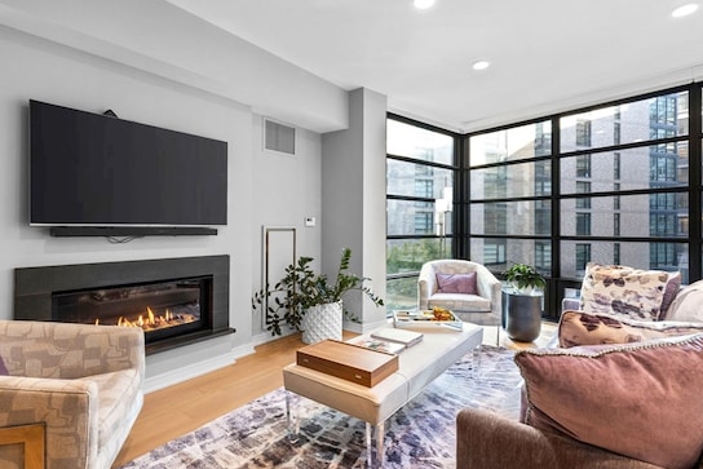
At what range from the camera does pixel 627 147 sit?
400 centimetres

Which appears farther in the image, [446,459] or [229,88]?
[229,88]

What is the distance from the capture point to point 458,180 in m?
5.53

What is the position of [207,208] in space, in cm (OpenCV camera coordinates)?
(-122, -22, 308)

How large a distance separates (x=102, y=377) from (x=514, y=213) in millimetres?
4794

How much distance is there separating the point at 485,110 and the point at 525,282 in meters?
2.39

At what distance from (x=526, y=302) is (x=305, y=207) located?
2629mm

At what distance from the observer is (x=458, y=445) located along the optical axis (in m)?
1.08

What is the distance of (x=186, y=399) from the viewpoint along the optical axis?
2615mm

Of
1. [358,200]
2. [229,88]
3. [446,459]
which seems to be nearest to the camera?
[446,459]

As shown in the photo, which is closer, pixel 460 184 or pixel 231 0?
pixel 231 0

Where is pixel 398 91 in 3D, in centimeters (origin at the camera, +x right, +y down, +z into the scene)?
(55, -166, 412)

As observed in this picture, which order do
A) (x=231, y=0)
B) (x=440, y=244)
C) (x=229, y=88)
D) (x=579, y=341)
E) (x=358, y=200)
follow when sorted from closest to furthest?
(x=579, y=341) < (x=231, y=0) < (x=229, y=88) < (x=358, y=200) < (x=440, y=244)

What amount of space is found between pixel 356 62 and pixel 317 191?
1.54m

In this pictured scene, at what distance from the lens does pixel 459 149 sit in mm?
5530

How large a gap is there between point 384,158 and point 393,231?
984 mm

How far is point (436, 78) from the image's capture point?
3.76 metres

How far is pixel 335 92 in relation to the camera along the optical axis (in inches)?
156

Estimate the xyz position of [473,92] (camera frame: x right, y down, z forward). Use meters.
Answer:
(1.43, -1.66, 4.13)

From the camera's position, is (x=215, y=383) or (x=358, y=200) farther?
(x=358, y=200)

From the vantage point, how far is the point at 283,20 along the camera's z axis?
2744 millimetres

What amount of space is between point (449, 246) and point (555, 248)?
4.76 feet

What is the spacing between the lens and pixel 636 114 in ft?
12.9
